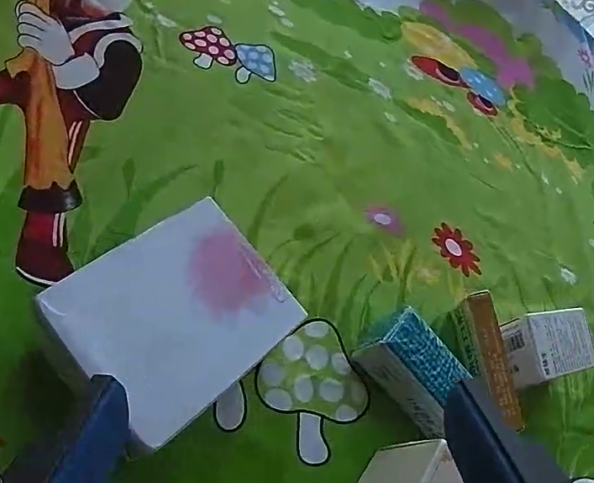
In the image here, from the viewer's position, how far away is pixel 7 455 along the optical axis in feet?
0.522

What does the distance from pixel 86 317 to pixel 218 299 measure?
0.168 feet

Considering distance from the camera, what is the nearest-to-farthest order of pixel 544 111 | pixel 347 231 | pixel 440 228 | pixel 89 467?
pixel 89 467 → pixel 347 231 → pixel 440 228 → pixel 544 111

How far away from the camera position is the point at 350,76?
0.350 m

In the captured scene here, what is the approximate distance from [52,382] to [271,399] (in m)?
0.094

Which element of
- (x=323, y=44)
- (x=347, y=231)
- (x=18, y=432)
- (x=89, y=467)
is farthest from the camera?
(x=323, y=44)

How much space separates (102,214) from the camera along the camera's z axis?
223mm

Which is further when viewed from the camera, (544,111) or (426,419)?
(544,111)

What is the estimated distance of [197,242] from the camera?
0.200m

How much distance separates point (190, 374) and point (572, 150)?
1.520 ft

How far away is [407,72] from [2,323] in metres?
0.338

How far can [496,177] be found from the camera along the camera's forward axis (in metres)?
0.383

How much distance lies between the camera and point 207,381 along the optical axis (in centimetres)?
17.5

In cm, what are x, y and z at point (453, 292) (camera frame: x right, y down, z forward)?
(9.5, 3.1, 30.5)

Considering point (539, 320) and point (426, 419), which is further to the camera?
point (539, 320)

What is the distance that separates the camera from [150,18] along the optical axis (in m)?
0.288

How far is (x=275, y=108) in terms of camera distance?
30.2cm

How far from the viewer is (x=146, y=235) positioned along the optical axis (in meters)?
0.190

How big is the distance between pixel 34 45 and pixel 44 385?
0.536 feet

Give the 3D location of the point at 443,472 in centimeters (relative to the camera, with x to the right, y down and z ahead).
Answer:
(5.8, 9.1, 18.5)

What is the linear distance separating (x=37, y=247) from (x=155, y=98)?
10.8 cm

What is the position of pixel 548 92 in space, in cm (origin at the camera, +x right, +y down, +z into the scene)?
(27.0, -16.0, 49.4)
